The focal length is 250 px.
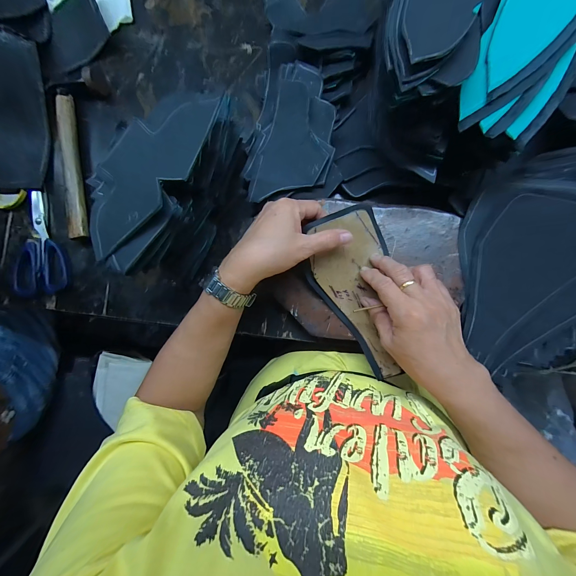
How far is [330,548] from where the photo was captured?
0.150m

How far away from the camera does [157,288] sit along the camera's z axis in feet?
1.180

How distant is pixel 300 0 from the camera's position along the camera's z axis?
349mm

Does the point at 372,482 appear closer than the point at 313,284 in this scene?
Yes

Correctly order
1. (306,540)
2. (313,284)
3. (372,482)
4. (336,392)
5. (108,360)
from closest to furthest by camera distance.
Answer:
(306,540)
(372,482)
(336,392)
(313,284)
(108,360)

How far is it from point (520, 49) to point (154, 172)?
0.345m

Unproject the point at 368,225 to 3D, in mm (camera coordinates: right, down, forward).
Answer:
(97, -77, 304)

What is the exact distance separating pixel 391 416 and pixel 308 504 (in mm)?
121

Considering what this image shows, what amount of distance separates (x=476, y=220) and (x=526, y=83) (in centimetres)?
12.6

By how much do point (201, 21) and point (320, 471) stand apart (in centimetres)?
57.5

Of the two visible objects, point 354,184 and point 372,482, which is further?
point 354,184

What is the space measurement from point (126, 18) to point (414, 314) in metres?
0.564

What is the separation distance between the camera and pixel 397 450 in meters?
0.204

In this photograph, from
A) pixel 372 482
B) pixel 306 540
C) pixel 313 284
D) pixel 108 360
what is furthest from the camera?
pixel 108 360

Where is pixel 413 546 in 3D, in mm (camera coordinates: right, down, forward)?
(76, 157, 151)

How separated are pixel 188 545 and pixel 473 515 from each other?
181 millimetres

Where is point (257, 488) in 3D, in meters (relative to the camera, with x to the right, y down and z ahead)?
(-0.021, 0.139, 0.174)

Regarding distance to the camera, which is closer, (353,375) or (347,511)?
(347,511)

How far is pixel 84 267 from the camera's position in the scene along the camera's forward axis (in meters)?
0.371

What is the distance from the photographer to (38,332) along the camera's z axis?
1.722 feet

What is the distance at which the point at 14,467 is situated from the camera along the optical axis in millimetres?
1035

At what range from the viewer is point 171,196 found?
258 millimetres

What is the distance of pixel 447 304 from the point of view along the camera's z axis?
250 mm
